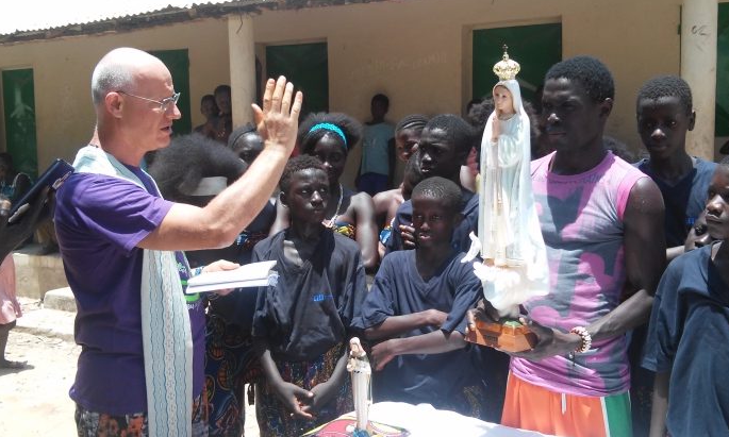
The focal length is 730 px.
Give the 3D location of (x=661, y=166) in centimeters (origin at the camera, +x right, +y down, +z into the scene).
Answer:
(106, -19, 261)

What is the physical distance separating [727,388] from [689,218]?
0.76 m

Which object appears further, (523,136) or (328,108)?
(328,108)

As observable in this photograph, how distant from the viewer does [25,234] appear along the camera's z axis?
184 cm

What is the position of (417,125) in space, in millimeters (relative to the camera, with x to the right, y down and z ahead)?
(306, -533, 4187)

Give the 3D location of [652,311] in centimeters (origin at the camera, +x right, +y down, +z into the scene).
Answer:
(83, 27, 211)

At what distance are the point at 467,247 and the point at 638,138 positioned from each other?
14.3 feet

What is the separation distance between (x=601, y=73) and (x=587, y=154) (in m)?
0.25

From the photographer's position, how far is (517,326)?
1913 mm

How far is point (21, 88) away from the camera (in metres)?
10.8

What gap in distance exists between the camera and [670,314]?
6.77ft

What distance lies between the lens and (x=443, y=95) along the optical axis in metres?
7.69

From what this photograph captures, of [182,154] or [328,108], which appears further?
[328,108]

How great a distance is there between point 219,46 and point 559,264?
7.59 metres

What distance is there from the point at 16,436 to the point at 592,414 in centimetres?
405

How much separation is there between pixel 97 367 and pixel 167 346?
20cm

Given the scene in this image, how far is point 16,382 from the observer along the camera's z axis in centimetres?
584

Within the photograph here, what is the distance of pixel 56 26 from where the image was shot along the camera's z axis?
7258 millimetres

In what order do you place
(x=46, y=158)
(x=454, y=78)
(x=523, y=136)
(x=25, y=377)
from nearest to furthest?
(x=523, y=136), (x=25, y=377), (x=454, y=78), (x=46, y=158)

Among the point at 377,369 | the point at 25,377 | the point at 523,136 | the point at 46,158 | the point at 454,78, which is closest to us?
the point at 523,136

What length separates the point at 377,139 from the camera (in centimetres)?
777

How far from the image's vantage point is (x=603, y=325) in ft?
6.82

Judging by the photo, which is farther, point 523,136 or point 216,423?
point 216,423
